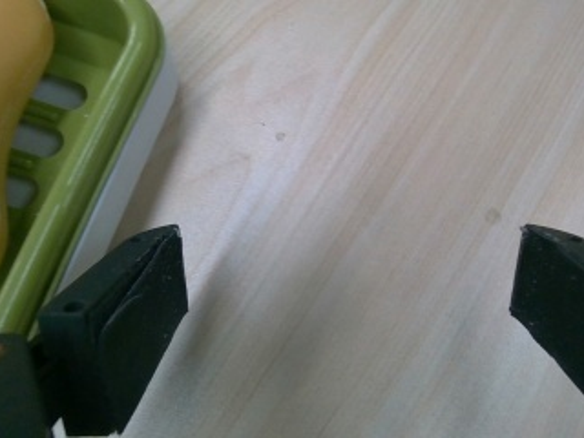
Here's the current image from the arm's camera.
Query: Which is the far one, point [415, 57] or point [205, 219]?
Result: Point [415, 57], I'd say.
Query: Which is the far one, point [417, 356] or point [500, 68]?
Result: Point [500, 68], I'd say.
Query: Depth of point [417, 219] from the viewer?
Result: 14.3 centimeters, roughly.
